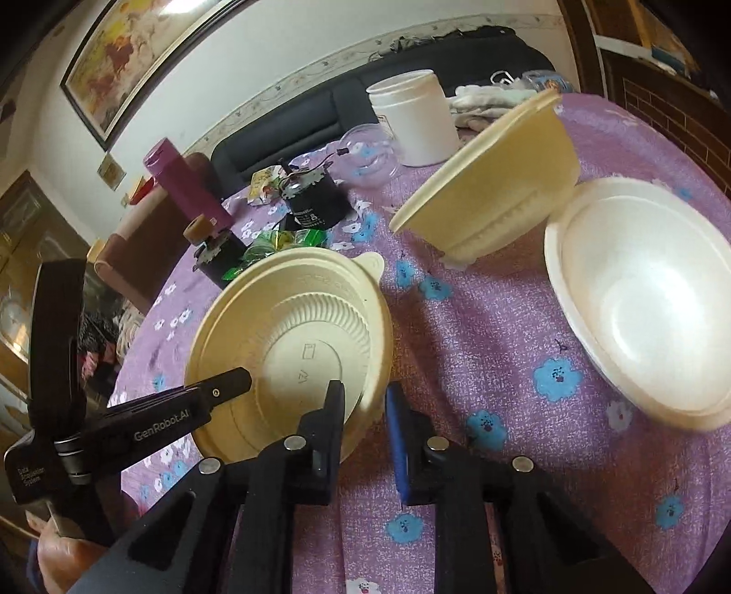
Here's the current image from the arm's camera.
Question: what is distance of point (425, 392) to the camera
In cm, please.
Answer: 14.6

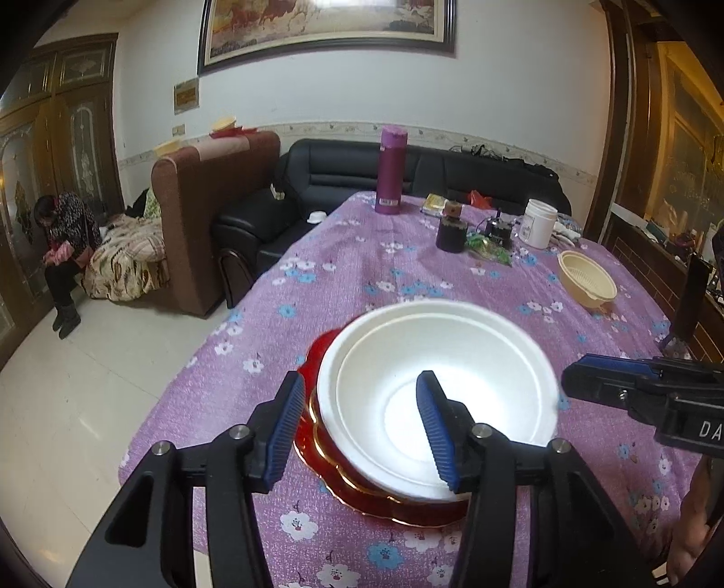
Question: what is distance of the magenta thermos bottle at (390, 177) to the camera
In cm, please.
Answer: 62.0

